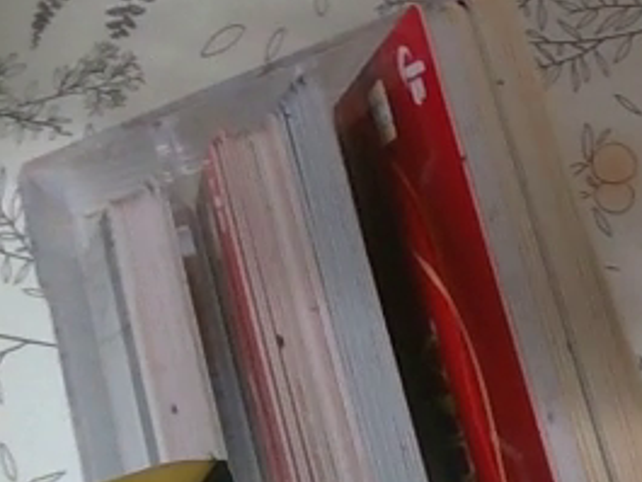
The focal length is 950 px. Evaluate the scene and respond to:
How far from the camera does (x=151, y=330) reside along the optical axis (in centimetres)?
18.4

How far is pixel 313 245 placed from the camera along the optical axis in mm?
158

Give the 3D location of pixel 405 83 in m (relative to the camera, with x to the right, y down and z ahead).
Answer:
(0.014, -0.026, 0.154)

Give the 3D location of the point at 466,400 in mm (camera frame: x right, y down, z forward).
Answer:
(24, 26, 156)

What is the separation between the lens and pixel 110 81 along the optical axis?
24.7 centimetres

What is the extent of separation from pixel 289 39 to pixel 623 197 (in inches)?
3.53

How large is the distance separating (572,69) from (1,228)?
14.7 cm

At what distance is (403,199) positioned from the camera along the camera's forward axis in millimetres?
162

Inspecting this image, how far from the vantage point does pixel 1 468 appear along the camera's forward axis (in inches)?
9.74

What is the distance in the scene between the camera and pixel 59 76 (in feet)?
0.824

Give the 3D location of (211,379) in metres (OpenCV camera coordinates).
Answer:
(-0.018, 0.024, 0.175)

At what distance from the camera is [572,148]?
212mm

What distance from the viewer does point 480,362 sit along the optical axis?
149mm

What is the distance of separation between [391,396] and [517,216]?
0.036 m

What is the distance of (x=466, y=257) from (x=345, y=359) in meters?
0.026

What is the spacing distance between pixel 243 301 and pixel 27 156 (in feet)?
0.371

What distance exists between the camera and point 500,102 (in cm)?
14.5

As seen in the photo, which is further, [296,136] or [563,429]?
[296,136]
